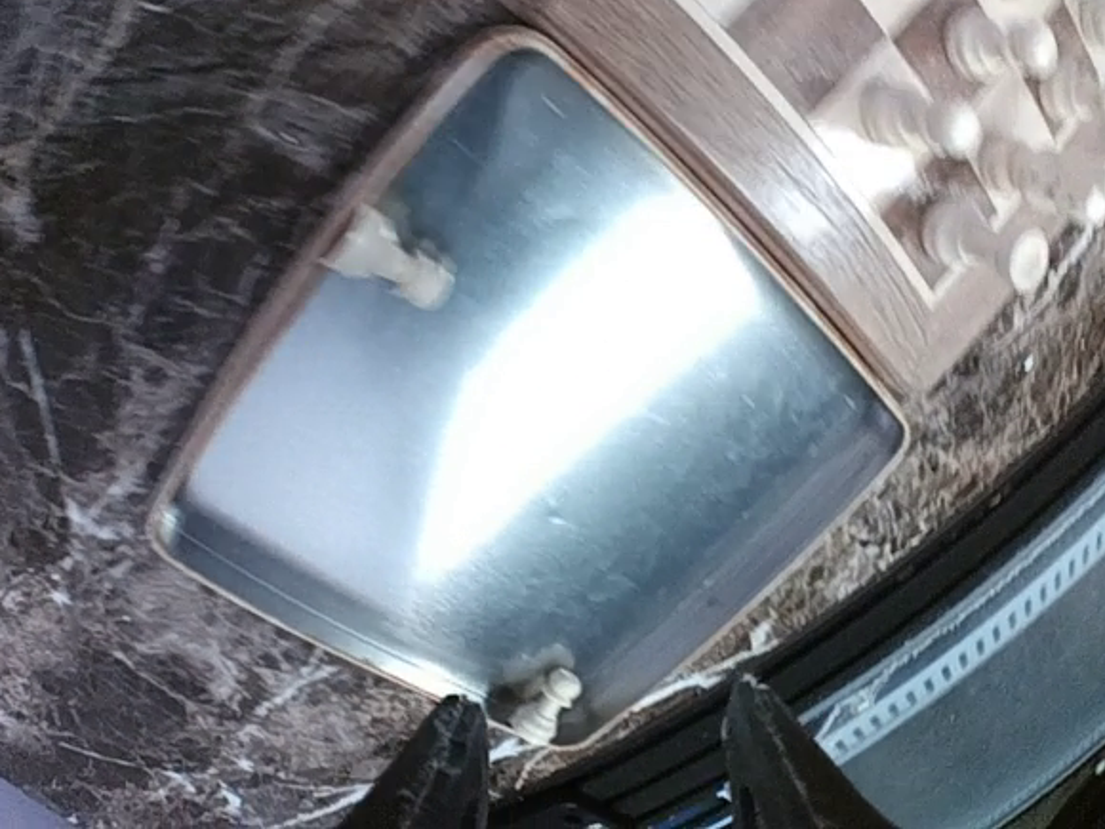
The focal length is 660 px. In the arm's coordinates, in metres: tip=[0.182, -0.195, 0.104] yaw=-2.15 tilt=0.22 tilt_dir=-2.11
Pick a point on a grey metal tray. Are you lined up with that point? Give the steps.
Grey metal tray: at (564, 465)
Where the gripper would land: (527, 440)
Offset right in the image ≈ 0.010 m
Offset up in the image ≈ -0.009 m
Image right, in the arm's axes = (cos(yaw), sin(yaw)) = (cos(-2.15), sin(-2.15)) = (-0.547, -0.837)
Image up, in the arm's axes = (-sin(yaw), cos(yaw)) = (0.837, -0.547)
Move = offset right × image right + offset up × image up = 0.010 × (-0.547, -0.837) + (-0.009) × (0.837, -0.547) = (-0.013, -0.003) m
Goal = tip + move = (0.182, -0.195) + (-0.013, -0.003) = (0.169, -0.198) m
Length of the move = √((-0.013)² + (-0.003)²) = 0.013 m
Lined up (within 0.02 m)? 0.013 < 0.02, so yes
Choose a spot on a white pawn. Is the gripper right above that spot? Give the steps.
White pawn: at (896, 115)
Where the gripper would land: (527, 440)
Offset right in the image ≈ 0.080 m
Offset up in the image ≈ 0.087 m
Image right, in the arm's axes = (cos(yaw), sin(yaw)) = (cos(-2.15), sin(-2.15)) = (-0.547, -0.837)
Image up, in the arm's axes = (-sin(yaw), cos(yaw)) = (0.837, -0.547)
Move = offset right × image right + offset up × image up = 0.080 × (-0.547, -0.837) + 0.087 × (0.837, -0.547) = (0.029, -0.115) m
Goal = tip + move = (0.182, -0.195) + (0.029, -0.115) = (0.211, -0.310) m
Length of the move = √(0.029² + (-0.115)²) = 0.119 m
Lined up (within 0.02 m)? 0.119 ≥ 0.02, so no
